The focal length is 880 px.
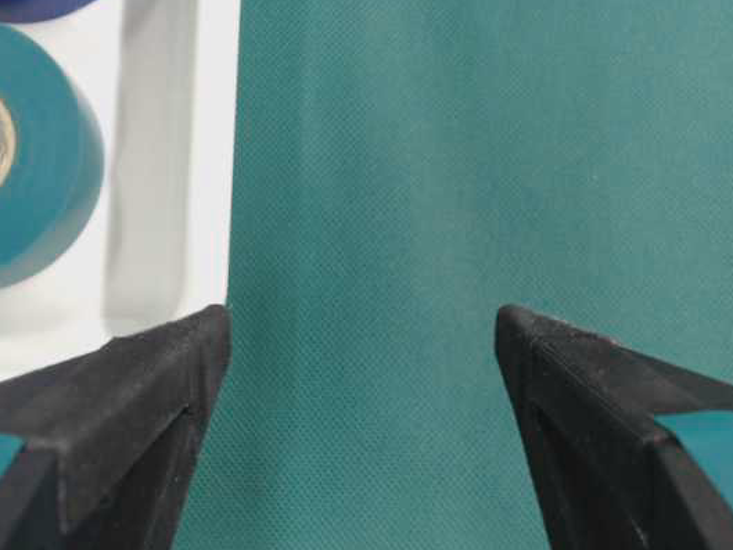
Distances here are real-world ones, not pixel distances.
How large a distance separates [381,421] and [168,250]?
0.07 meters

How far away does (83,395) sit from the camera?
0.365 ft

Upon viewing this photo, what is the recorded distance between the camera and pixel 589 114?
247 millimetres

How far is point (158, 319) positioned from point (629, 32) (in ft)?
0.50

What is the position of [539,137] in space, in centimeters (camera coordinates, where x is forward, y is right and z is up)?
(24.5, 4.8, 3.8)

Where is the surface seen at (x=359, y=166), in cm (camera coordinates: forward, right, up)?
(24.4, -0.2, 3.0)

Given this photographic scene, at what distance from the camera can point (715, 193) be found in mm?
242

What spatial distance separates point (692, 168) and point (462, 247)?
0.07 m

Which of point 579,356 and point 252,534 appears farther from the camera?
point 252,534

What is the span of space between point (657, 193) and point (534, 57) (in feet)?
0.17

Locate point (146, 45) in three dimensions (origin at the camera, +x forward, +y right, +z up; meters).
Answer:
(0.250, -0.063, 0.066)

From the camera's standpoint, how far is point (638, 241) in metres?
0.24

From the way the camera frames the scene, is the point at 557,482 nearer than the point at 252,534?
Yes

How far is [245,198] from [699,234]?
0.403ft

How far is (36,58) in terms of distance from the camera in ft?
0.76

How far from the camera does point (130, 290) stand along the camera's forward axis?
0.24 metres

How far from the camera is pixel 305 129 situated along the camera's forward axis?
0.25 meters

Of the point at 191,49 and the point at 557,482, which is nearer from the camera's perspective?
the point at 557,482

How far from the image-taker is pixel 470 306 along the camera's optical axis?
237 millimetres

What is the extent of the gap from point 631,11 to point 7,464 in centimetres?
21.9

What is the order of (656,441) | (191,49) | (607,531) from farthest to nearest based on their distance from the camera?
(191,49)
(607,531)
(656,441)

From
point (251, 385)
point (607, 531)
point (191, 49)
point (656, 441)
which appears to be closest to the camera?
point (656, 441)

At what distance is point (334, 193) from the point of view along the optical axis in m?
0.24
